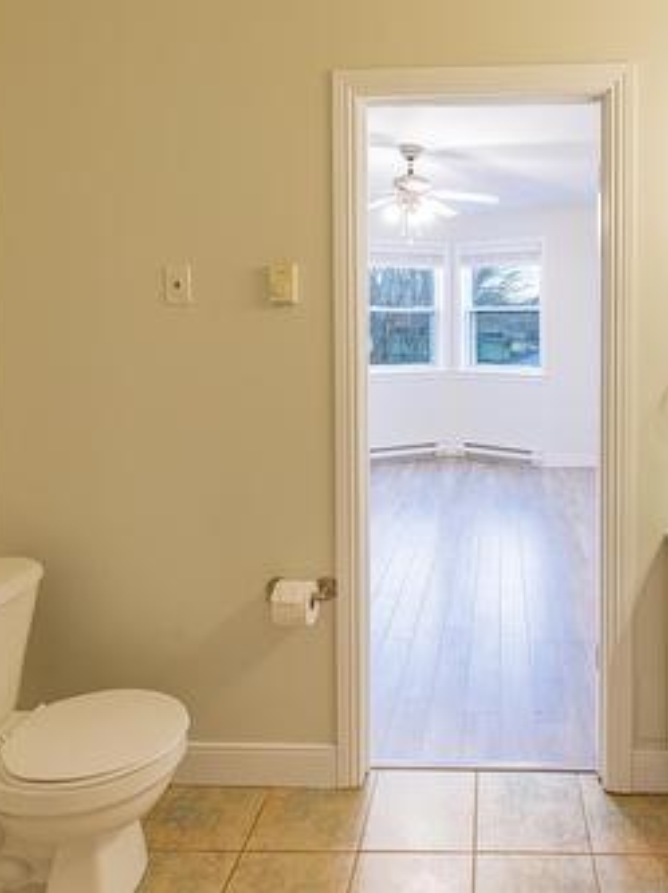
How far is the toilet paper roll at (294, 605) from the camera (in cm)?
242.6
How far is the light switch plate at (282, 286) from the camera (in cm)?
242.6
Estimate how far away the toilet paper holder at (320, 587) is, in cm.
250.8
